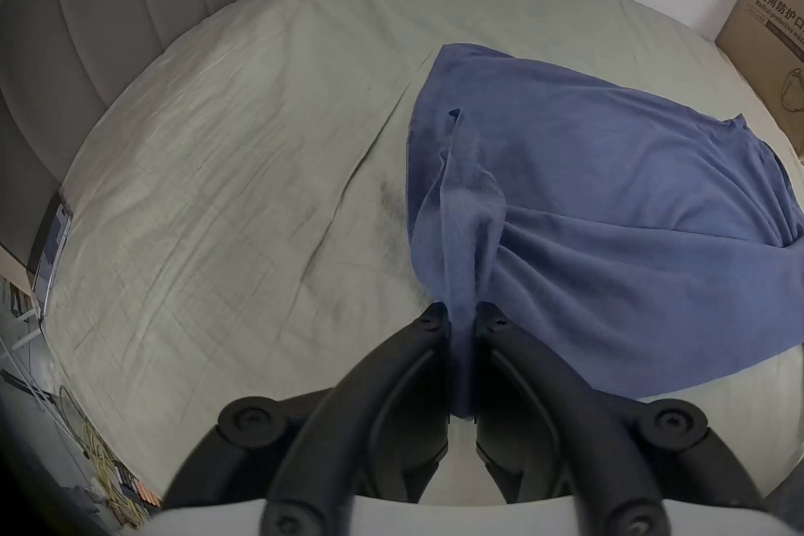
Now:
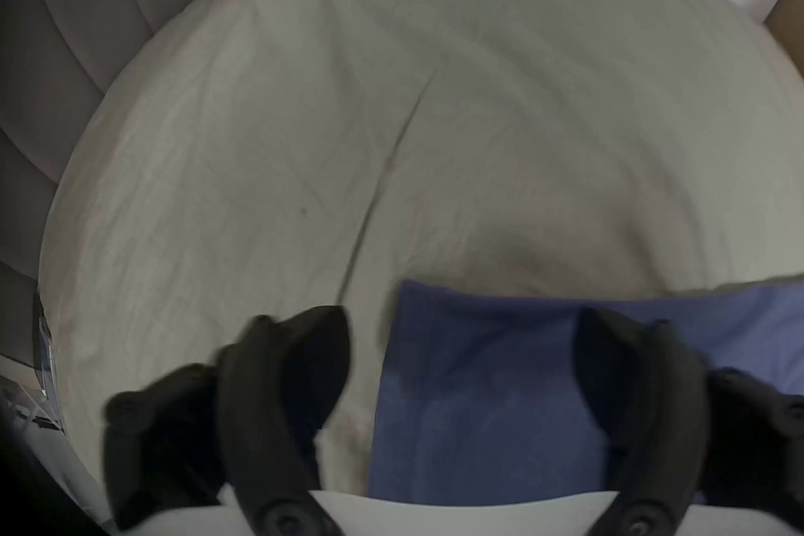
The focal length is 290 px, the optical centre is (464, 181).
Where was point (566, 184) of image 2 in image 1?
[511, 82]
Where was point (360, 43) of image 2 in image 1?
[400, 24]
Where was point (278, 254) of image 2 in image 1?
[362, 97]
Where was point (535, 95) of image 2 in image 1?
[497, 51]
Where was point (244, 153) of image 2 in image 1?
[335, 62]
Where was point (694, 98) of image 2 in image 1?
[602, 62]
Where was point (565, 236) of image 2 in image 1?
[510, 98]
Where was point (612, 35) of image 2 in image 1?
[549, 31]
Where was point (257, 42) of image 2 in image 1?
[327, 18]
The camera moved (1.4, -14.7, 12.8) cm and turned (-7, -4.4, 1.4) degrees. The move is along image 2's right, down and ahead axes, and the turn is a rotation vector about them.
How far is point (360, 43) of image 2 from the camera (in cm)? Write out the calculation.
Match in image 1: (400, 24)
Lens distortion: too large to triangulate
Depth by eye ~ 20.3 cm
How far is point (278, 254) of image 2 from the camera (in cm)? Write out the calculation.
Match in image 1: (362, 97)
Lens distortion: too large to triangulate
Depth by eye ~ 12.5 cm
